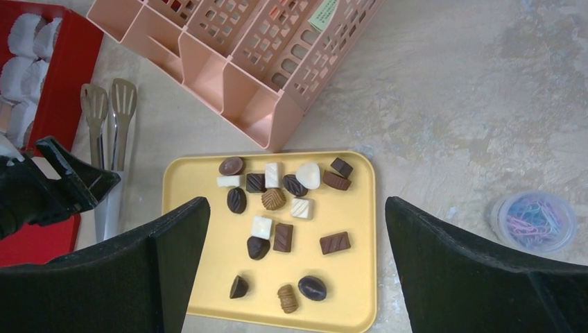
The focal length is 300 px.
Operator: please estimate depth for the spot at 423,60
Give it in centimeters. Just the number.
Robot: 37.0
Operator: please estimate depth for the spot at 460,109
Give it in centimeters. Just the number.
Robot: 35.3
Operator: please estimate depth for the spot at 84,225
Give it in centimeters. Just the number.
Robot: 50.1
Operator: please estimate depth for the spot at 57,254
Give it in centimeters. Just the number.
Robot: 50.5
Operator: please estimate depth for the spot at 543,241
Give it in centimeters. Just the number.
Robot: 28.2
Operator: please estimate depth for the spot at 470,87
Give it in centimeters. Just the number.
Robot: 35.2
